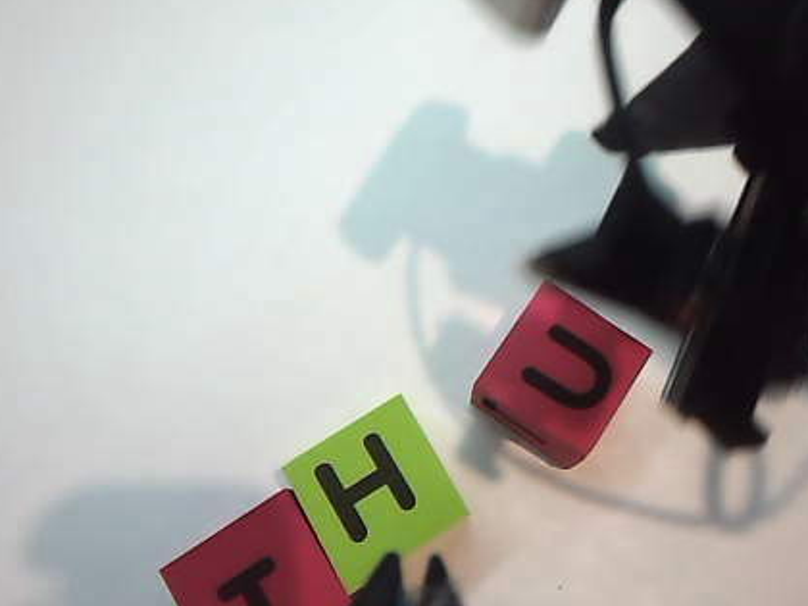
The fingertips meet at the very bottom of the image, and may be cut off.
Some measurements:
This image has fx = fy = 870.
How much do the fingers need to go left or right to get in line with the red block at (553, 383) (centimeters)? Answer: About 2.9 cm right, I think.
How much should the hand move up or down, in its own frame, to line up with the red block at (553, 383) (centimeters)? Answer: The up/down move of the end effector in its own frame that lines it up with the red block at (553, 383) is 12.6 cm down.
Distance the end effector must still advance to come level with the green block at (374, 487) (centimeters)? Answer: Around 17.1 cm to go.
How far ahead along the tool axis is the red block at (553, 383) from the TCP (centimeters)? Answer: The red block at (553, 383): 19.6 cm.
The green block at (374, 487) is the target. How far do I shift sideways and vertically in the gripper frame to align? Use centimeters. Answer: Move the gripper 3.7 cm left and 15.4 cm down.
